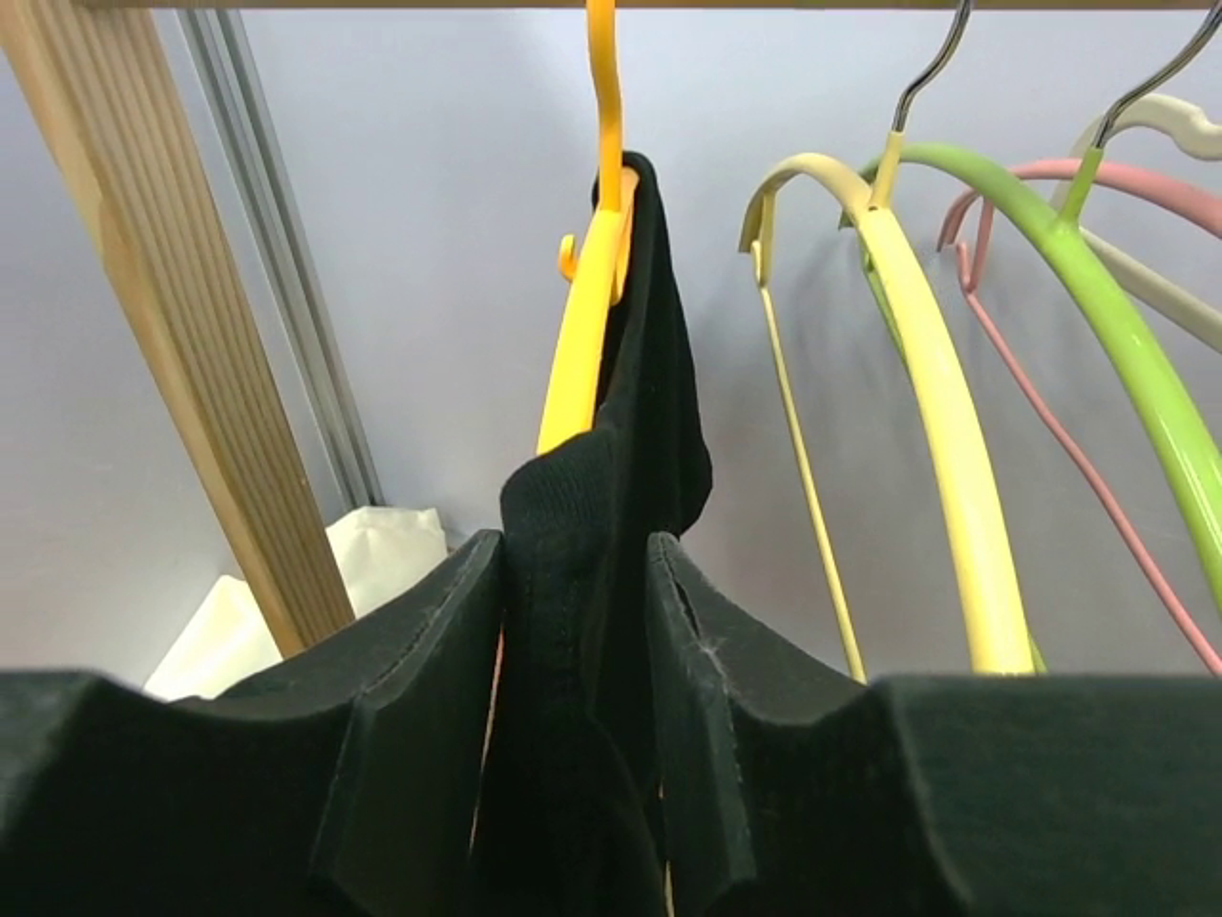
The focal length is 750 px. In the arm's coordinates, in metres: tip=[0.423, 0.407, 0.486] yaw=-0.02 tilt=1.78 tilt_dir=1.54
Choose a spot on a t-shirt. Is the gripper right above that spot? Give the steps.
T-shirt: pixel (569, 812)
Going straight down, the gripper lands at: (573, 551)
Gap right in the picture ≈ 0.000 m
Gap up in the picture ≈ -0.046 m
Picture right, in the arm's axes = (cos(yaw), sin(yaw)) = (cos(-0.02), sin(-0.02)) = (1.000, -0.020)
Picture up, in the arm's axes = (-sin(yaw), cos(yaw)) = (0.020, 1.000)
Move = gap right × picture right + gap up × picture up = 0.000 × (1.000, -0.020) + (-0.046) × (0.020, 1.000) = (-0.001, -0.046) m
Goal = tip + move = (0.423, 0.407) + (-0.001, -0.046) = (0.422, 0.361) m
Distance to move = √((-0.001)² + (-0.046)²) = 0.046 m
Lined up (within 0.02 m)? 0.046 ≥ 0.02, so no
